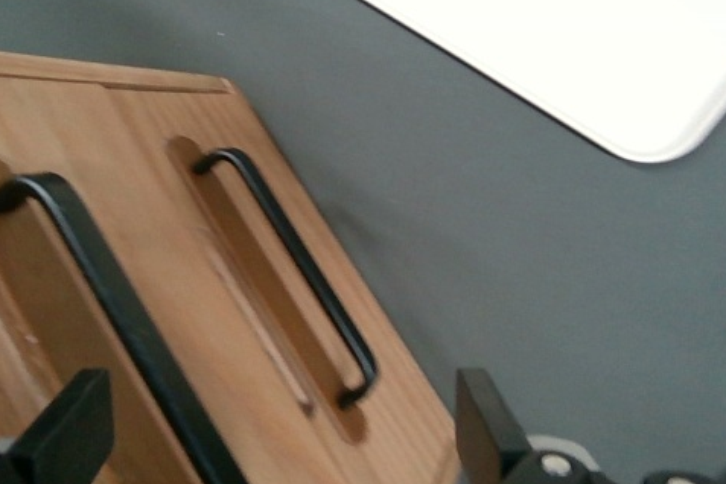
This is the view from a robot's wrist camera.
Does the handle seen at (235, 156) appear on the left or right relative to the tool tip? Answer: With the gripper as reference, the handle seen at (235, 156) sits to the left.
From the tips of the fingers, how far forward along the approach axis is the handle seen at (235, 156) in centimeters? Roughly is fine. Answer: In the gripper's forward direction, the gap from the tips to the handle seen at (235, 156) measures 20 cm.
